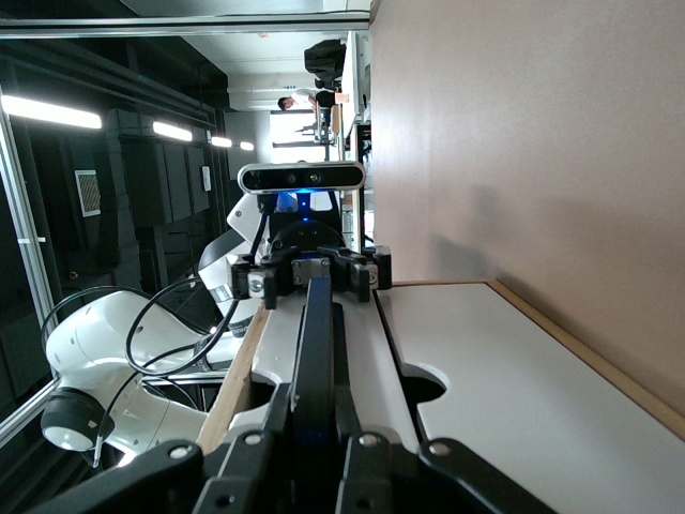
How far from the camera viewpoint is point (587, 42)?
0.756ft

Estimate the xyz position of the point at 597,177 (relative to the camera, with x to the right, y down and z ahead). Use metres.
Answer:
(0.139, -0.045, 0.226)

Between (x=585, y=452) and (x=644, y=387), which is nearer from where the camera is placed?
(x=585, y=452)

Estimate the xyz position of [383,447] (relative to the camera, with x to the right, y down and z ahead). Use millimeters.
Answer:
(11, 53, 115)

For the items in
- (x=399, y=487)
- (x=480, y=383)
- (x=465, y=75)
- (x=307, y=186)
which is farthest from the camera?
(x=465, y=75)

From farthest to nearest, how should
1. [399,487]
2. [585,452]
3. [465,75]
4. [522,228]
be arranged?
[465,75] > [522,228] > [585,452] > [399,487]

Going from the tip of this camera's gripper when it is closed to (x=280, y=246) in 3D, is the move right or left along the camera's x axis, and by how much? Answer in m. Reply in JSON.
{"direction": "left", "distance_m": 0.045}

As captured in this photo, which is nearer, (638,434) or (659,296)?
(638,434)

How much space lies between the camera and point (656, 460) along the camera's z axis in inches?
5.67

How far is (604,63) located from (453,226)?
292mm

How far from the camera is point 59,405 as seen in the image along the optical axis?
507mm

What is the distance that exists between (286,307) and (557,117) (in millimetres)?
220

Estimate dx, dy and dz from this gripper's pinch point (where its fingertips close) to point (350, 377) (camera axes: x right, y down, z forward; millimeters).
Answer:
(13, -1, 41)

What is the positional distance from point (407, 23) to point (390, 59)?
0.190 m

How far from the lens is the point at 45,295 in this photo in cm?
141.5

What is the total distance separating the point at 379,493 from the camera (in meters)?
0.088

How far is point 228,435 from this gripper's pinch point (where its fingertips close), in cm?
3.8

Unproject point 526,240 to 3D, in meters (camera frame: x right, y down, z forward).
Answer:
(0.137, -0.014, 0.314)

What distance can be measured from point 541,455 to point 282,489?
0.308 feet

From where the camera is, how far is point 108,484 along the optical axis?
3.73 inches

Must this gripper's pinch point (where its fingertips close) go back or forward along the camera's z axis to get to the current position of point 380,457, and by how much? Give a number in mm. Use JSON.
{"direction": "back", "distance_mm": 54}

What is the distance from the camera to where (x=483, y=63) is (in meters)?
0.385

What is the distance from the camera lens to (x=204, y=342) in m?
0.505

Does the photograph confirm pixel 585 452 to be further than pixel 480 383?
No

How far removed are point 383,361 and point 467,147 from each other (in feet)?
0.980

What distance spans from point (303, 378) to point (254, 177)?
0.243 meters

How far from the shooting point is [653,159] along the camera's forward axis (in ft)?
0.608
